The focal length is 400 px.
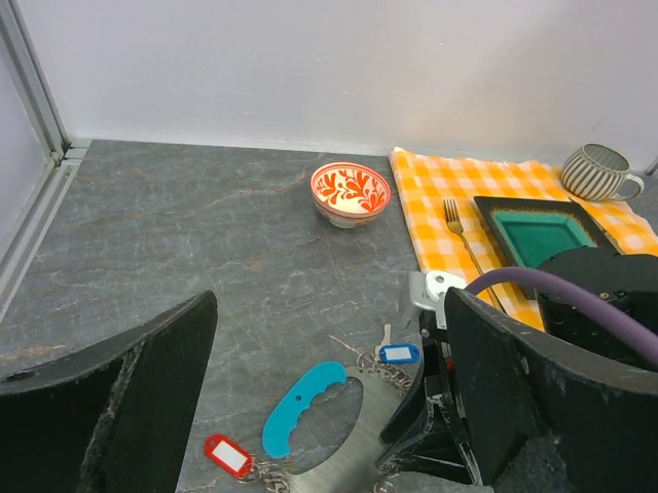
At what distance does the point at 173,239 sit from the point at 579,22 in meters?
0.701

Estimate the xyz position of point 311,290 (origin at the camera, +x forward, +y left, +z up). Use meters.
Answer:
(0.509, 0.030, -0.053)

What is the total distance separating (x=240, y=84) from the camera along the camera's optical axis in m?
0.639

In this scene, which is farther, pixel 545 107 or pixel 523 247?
pixel 545 107

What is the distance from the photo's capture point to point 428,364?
0.312 meters

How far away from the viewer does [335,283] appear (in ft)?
1.710

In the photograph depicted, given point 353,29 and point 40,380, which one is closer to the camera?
point 40,380

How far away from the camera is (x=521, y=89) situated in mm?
705

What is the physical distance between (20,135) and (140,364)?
66.0 centimetres

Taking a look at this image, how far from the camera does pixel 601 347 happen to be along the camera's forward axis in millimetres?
226

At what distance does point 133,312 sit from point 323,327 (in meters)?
0.215

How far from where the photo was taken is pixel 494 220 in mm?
629

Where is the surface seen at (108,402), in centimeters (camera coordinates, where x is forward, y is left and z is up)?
(7.7, 4.4, -3.0)

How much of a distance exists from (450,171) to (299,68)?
0.319 meters

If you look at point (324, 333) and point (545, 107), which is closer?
point (324, 333)

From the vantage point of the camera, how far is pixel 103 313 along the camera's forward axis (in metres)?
0.442

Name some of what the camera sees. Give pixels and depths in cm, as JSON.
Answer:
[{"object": "orange-and-white checked cloth", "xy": [427, 220], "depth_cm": 61.7}, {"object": "grey-and-white striped mug", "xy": [596, 171], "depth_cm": 69.4}, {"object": "white bowl", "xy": [350, 191], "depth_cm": 61.4}, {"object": "table", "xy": [207, 236], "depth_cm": 54.3}, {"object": "teal plate", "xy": [540, 231], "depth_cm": 64.0}]

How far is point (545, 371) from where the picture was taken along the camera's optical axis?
0.265 feet
